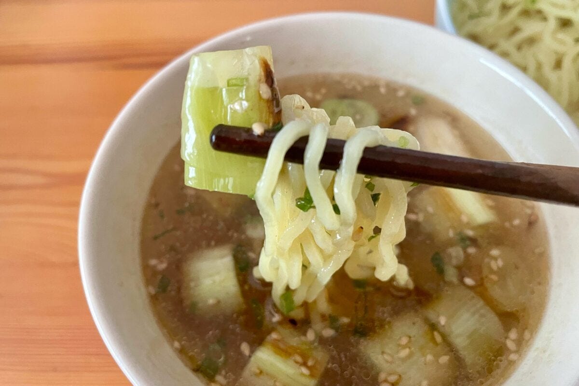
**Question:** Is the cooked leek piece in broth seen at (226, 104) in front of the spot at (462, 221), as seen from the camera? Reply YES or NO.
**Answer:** YES

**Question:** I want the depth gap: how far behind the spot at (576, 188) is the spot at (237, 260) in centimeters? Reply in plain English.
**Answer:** Taking the spot at (576, 188) as the reference, the spot at (237, 260) is farther away by 6.3 centimeters.

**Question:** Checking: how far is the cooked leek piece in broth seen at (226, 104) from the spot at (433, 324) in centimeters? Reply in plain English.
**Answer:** From the cooked leek piece in broth seen at (226, 104) to the spot at (433, 324) it is 9.4 centimeters.

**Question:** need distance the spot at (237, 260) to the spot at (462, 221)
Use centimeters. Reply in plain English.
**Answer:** Going straight from the spot at (237, 260) to the spot at (462, 221) covers 7.5 centimeters.

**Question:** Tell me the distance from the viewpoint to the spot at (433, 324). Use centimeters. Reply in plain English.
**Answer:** The estimated depth of the spot at (433, 324) from the camera is 21.4 centimeters.

